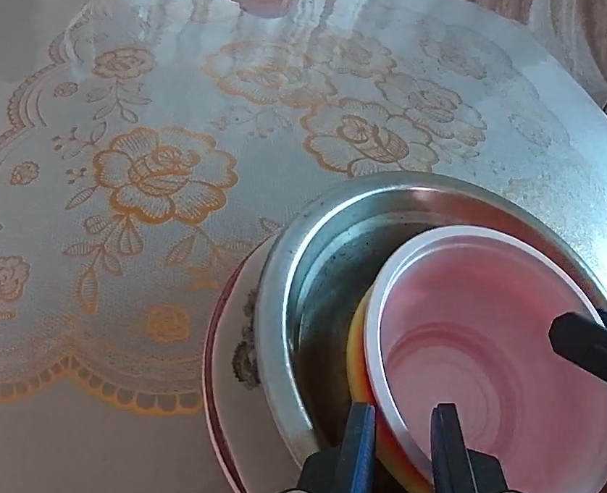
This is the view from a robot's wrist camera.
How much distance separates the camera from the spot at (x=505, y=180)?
About 0.368m.
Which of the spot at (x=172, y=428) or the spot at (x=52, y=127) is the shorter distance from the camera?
The spot at (x=172, y=428).
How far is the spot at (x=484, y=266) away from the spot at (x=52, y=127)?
About 0.295m.
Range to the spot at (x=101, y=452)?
About 0.166m.
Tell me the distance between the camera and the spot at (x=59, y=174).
About 0.253m.
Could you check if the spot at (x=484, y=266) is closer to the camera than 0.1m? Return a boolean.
False
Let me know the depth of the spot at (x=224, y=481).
About 0.171m.
